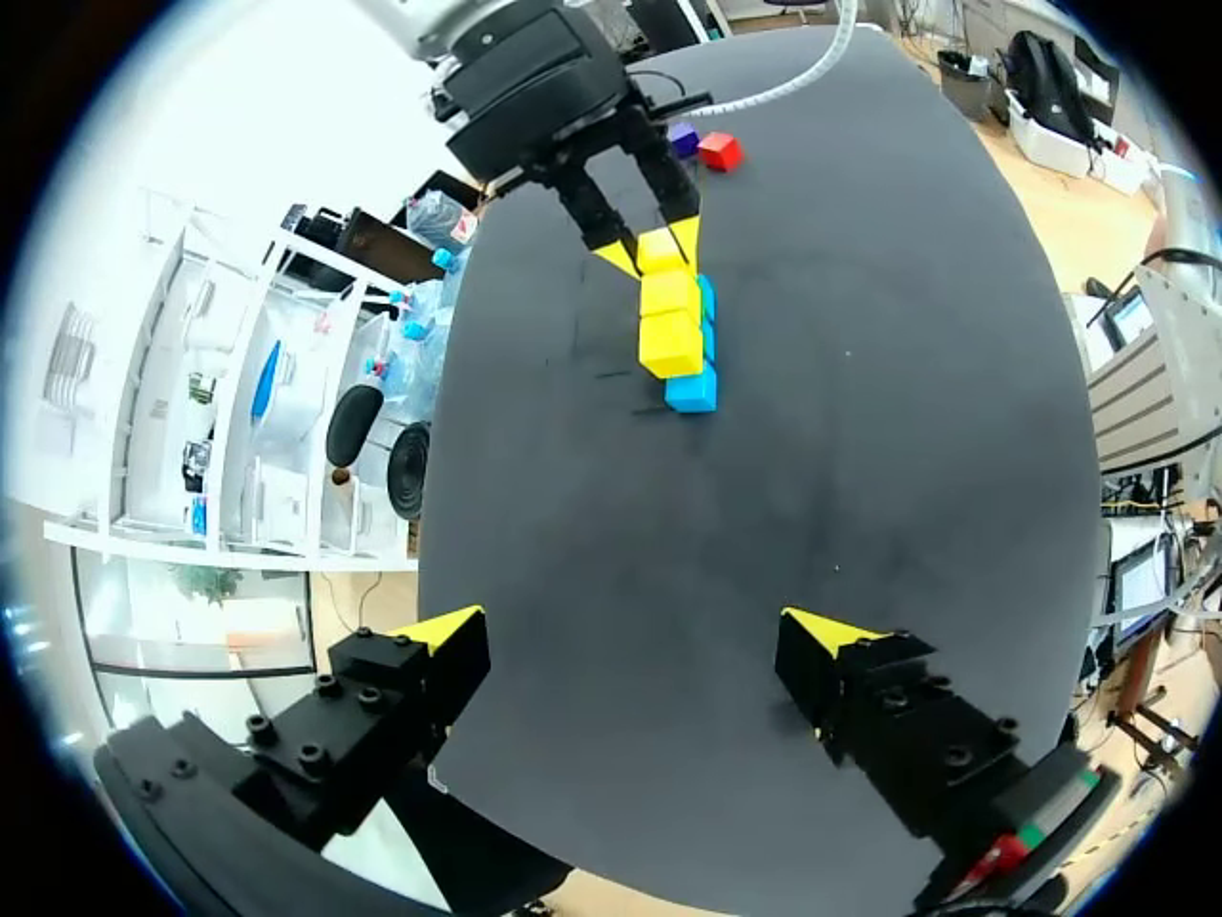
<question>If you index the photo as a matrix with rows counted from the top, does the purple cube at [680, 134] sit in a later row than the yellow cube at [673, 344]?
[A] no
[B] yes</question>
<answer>A</answer>
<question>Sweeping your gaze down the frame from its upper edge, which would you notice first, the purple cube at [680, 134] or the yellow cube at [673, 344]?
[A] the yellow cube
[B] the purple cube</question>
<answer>B</answer>
